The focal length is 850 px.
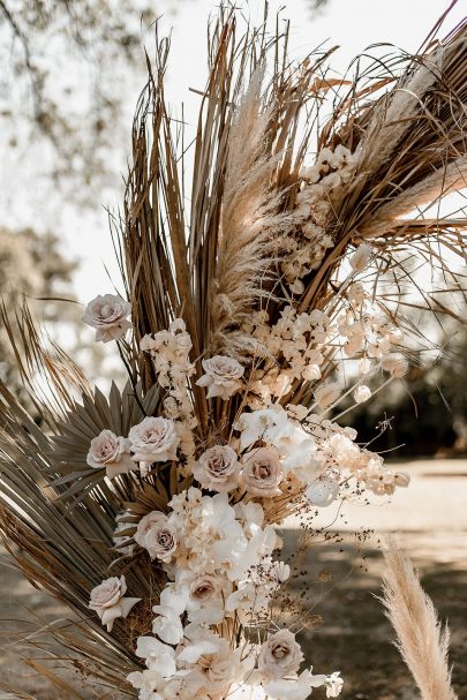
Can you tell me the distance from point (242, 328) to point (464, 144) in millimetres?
393

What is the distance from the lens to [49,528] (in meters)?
1.21

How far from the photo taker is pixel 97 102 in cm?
390

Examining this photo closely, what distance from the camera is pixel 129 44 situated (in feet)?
12.3

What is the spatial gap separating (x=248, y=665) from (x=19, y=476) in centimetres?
42

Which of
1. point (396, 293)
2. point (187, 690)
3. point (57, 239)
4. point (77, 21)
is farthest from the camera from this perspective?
point (57, 239)

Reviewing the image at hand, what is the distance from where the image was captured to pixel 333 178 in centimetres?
117

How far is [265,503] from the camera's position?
1.16 meters

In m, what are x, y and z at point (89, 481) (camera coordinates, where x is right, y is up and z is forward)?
(-0.19, -0.18, 1.14)

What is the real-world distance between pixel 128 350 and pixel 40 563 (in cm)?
33

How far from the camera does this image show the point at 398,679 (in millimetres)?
3713

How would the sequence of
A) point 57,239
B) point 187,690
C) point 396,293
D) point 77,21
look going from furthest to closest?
point 57,239 > point 77,21 > point 396,293 > point 187,690

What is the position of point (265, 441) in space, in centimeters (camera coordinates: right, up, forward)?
(4, -12, 110)

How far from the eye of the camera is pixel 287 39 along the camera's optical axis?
124cm

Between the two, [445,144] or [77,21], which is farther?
[77,21]

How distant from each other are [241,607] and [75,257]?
4.97 meters

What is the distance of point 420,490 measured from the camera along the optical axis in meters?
6.75

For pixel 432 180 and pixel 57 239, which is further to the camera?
pixel 57 239

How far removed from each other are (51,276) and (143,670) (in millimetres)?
4899

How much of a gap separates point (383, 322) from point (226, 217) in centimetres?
27

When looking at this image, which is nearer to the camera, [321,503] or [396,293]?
[321,503]

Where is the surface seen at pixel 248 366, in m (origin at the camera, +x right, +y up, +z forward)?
(0.02, -0.02, 1.18)

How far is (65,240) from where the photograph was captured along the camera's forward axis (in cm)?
461
